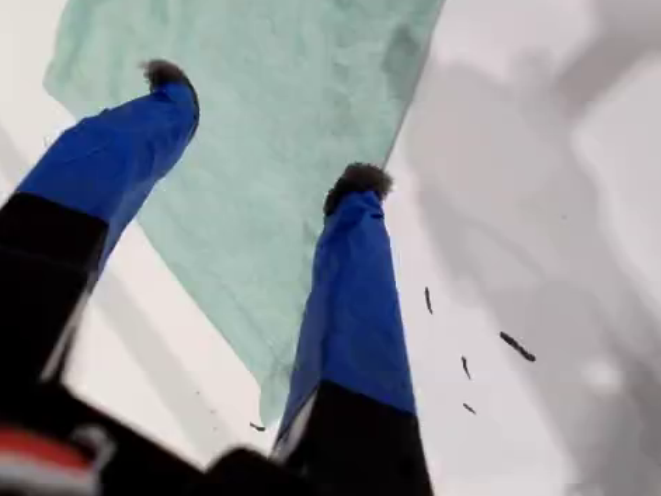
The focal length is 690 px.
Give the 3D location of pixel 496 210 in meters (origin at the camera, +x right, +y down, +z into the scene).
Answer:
(0.066, -0.015, 0.272)

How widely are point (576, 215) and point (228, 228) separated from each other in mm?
190

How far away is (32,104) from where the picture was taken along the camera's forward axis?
48.2 centimetres

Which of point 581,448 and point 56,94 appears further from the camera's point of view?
point 56,94

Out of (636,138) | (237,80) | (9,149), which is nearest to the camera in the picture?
(636,138)

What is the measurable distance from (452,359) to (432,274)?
37mm

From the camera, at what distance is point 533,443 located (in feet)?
0.926

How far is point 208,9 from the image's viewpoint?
1.148 feet

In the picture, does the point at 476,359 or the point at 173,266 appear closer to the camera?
the point at 476,359

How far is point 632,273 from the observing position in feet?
0.808

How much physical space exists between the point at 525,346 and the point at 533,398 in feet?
0.070

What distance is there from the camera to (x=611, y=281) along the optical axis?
25.1 centimetres

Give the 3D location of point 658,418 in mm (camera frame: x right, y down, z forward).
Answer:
(118, 61, 250)

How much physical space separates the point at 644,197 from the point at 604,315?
0.046 m

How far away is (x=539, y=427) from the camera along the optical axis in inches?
11.01

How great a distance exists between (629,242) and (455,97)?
8.5 cm

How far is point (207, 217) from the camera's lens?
1.264 feet

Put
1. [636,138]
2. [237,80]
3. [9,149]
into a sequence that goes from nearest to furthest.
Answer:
[636,138] → [237,80] → [9,149]

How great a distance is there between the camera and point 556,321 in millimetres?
267

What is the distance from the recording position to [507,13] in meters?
0.252

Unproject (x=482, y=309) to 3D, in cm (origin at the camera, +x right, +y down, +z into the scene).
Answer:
(6.3, 2.6, 28.6)

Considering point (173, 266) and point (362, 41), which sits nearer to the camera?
point (362, 41)

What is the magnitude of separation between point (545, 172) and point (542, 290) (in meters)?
0.046
